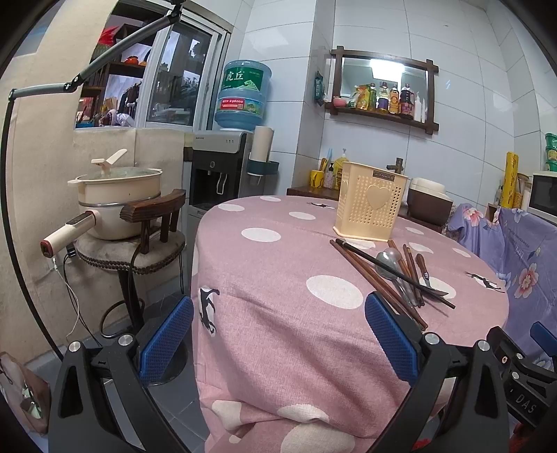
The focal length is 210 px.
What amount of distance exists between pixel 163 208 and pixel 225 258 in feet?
0.94

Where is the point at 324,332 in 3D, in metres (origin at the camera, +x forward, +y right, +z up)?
(0.172, 0.040, -0.087)

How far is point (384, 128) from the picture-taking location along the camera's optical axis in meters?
1.14

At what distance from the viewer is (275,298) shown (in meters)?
0.21

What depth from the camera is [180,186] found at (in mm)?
1038

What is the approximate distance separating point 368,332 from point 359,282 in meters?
0.10

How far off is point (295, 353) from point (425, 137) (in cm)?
145.9

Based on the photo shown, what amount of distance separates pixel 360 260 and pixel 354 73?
1.46m

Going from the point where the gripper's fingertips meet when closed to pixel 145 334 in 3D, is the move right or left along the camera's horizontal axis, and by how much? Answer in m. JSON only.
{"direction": "left", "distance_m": 0.054}

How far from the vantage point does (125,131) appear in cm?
65.7

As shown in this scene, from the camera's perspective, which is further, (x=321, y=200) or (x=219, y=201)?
(x=219, y=201)

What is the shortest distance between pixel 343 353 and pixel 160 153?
1.06 meters

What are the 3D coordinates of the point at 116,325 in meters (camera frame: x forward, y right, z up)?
(0.744, -0.791, -0.447)

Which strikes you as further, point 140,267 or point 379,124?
point 379,124

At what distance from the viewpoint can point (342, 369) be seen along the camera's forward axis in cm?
15.2

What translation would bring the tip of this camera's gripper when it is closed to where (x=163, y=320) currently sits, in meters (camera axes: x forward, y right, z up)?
(-0.052, -0.050, -0.003)

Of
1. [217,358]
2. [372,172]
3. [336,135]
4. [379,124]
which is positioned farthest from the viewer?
[336,135]

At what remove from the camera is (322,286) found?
244 millimetres

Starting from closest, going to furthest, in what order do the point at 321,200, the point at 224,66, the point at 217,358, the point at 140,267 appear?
the point at 217,358, the point at 140,267, the point at 321,200, the point at 224,66

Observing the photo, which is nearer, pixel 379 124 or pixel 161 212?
pixel 161 212

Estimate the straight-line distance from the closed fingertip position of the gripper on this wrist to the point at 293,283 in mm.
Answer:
117

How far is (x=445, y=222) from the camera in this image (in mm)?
759

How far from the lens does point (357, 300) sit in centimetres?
22.3

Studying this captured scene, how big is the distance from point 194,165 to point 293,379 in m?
1.09

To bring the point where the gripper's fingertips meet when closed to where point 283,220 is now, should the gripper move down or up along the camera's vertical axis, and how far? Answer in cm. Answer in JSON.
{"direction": "up", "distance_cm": 6.4}

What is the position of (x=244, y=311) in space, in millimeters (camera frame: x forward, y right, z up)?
(205, -35, -79)

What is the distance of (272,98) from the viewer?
1029 mm
